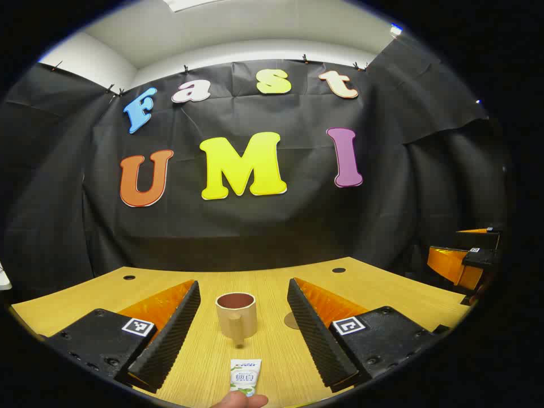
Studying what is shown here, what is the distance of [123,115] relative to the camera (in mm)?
670

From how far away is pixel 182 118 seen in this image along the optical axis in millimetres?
706

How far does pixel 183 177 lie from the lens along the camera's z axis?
0.683 meters

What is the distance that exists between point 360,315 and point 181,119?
3.128ft

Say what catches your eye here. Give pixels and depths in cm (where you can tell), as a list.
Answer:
- beige cup (236, 314): 23.8 cm
- light wooden desk (395, 294)
- toothpaste tube (245, 375)
- round coaster (290, 321): 30.8 cm

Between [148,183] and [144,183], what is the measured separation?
2.2cm

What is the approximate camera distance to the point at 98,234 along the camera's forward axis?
0.554m

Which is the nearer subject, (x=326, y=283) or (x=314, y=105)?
(x=326, y=283)

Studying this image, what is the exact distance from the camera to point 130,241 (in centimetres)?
61.7

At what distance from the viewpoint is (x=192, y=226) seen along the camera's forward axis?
0.669 m

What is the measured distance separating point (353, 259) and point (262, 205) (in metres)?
0.465

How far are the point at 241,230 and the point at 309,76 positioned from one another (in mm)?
1051

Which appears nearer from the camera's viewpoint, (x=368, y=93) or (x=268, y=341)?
(x=268, y=341)

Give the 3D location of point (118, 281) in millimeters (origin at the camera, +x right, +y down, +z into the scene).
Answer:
(-529, 316, 407)

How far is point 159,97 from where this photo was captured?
27.70 inches

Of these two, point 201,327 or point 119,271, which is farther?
point 119,271

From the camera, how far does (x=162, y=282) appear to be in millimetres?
481

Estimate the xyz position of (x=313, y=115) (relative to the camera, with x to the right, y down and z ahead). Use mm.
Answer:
(212, -482, 766)
